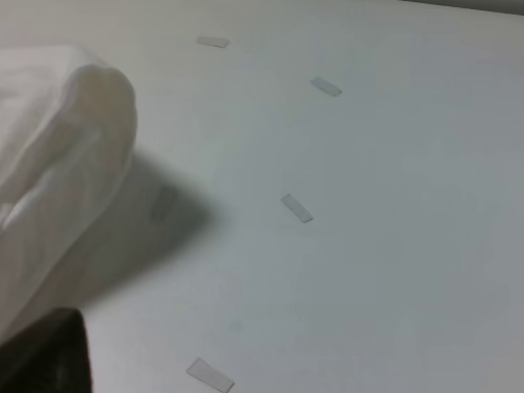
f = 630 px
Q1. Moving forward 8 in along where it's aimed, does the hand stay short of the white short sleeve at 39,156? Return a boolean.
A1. True

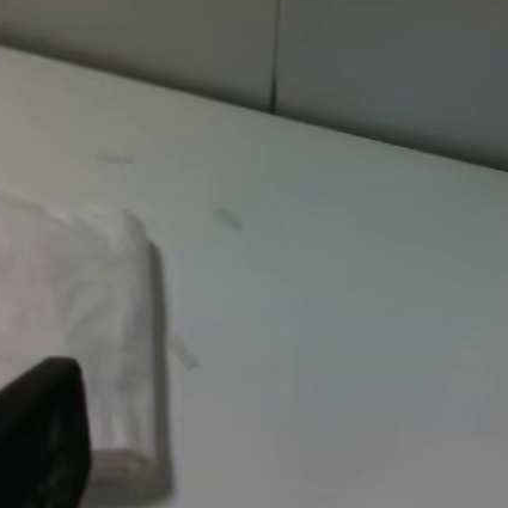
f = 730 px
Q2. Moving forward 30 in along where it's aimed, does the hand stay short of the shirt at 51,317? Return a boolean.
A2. False

